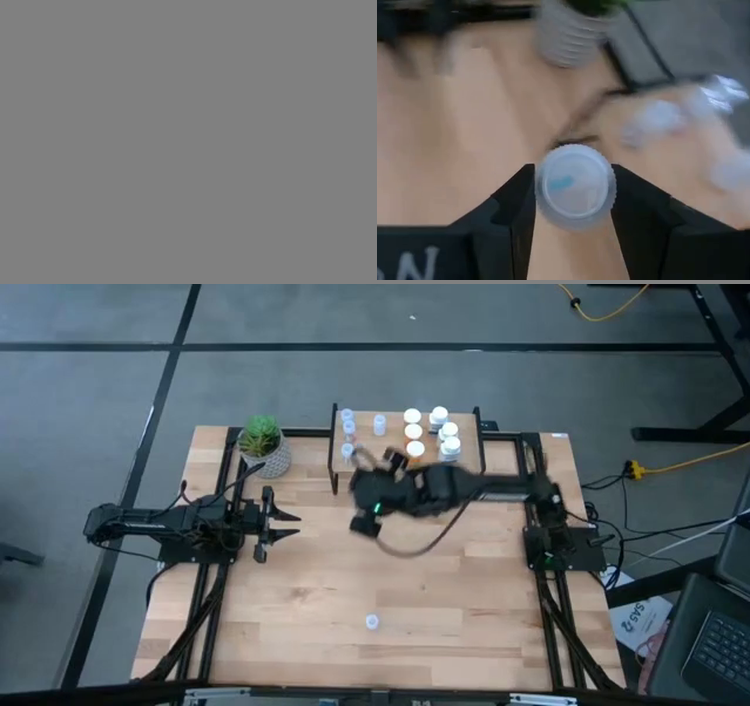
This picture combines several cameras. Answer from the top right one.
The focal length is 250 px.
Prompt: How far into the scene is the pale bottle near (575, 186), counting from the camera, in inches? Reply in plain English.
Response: The pale bottle near (575, 186) is at a depth of 3.8in.

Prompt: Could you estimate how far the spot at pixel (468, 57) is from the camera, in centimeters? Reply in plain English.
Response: The spot at pixel (468, 57) sits 44.6cm from the camera.

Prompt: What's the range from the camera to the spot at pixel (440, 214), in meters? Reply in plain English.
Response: Along the camera's viewing axis, the spot at pixel (440, 214) is 0.331m out.

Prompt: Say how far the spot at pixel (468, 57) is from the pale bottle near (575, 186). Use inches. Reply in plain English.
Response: The distance from the spot at pixel (468, 57) to the pale bottle near (575, 186) is 16.7in.

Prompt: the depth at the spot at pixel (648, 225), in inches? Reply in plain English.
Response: In this image, the depth of the spot at pixel (648, 225) is roughly 2.8in.

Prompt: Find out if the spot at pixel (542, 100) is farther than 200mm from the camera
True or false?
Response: true

